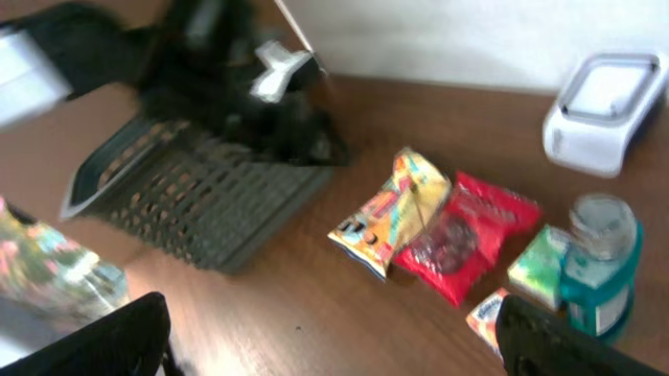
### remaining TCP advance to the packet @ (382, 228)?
Roughly 33.7 cm.

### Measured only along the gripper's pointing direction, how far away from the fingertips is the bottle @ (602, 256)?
12.1 cm ahead.

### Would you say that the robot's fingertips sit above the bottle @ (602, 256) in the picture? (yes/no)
No.

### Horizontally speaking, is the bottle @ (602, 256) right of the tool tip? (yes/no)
Yes.

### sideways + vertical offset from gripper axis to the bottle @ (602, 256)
Go 18.7 cm right and 6.9 cm down.

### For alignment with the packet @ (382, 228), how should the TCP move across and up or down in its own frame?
It's 6.8 cm right and 17.9 cm down.

